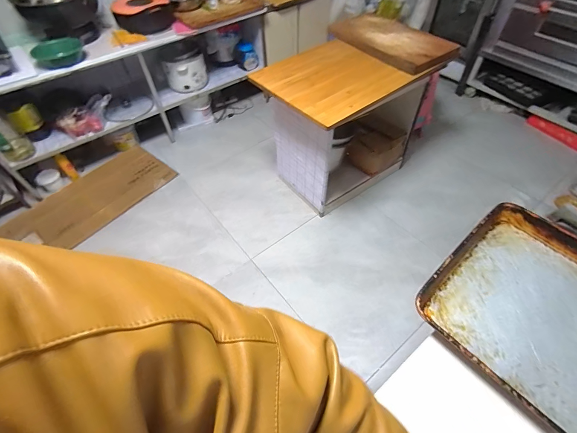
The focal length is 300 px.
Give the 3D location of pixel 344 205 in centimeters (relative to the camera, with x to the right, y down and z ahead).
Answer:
(34.9, -6.6, 188.7)

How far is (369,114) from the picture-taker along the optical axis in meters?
1.758

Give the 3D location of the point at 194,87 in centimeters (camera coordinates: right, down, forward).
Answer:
(-68.8, -94.9, 223.9)

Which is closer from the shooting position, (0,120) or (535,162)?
(0,120)

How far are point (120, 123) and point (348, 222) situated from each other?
1675 millimetres

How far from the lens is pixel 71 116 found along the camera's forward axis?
1.957 meters

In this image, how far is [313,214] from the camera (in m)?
1.848

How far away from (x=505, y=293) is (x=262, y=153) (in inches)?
71.62

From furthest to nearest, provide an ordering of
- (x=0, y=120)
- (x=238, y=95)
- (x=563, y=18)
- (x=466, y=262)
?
(x=238, y=95) → (x=563, y=18) → (x=0, y=120) → (x=466, y=262)

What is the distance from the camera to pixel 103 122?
2.040m

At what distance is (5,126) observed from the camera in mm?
1754

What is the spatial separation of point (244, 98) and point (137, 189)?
1236mm

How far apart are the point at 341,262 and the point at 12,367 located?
162.7 cm

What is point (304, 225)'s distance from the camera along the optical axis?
1.815m

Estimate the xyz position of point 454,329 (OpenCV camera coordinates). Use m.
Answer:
(0.331, 0.225, 0.602)

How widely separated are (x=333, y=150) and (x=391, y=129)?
0.465m

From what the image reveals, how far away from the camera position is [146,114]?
2130 mm

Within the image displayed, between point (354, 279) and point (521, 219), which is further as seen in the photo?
point (354, 279)

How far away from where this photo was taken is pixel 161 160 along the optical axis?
2264 millimetres

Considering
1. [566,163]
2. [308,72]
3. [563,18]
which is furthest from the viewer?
[566,163]

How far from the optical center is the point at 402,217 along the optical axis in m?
1.811

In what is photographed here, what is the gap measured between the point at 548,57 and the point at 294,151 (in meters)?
1.950

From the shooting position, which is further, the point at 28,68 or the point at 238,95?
the point at 238,95
